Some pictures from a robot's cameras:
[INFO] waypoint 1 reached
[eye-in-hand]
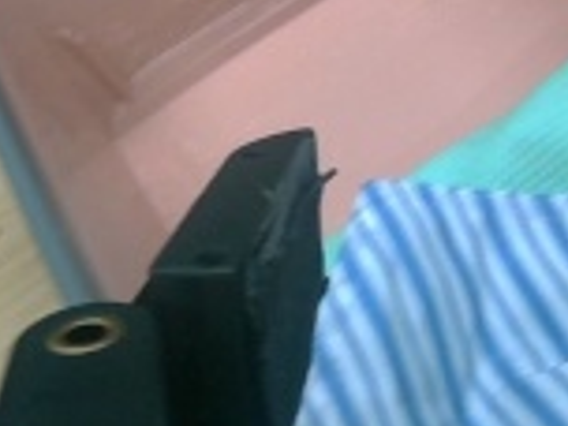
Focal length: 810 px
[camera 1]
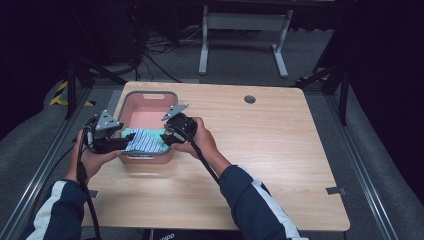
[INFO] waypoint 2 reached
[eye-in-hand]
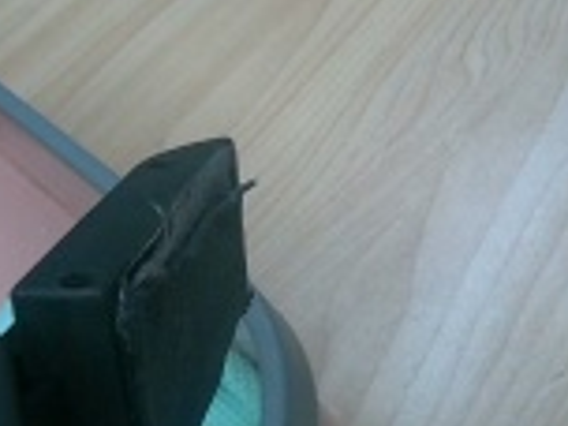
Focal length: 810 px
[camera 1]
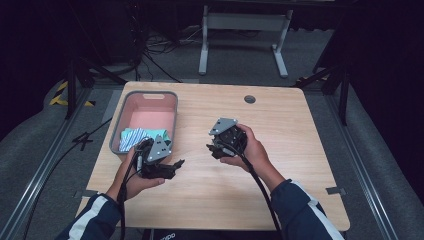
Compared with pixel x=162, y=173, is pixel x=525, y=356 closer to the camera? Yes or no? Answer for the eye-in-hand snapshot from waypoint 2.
No.
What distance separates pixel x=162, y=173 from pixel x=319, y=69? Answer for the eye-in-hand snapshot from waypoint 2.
Best guess: 21 cm.
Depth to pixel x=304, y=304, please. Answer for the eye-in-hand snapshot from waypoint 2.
25 cm, roughly.
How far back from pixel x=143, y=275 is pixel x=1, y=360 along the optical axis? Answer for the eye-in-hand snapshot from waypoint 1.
About 6 cm further away.
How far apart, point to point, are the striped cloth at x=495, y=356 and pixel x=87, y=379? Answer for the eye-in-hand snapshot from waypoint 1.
About 14 cm.
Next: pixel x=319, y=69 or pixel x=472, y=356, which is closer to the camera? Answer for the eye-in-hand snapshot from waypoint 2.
Pixel x=472, y=356 is nearer.
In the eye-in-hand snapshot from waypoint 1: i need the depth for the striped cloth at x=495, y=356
Approximately 20 cm.
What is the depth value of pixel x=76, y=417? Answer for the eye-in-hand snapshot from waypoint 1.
That's 7 cm.
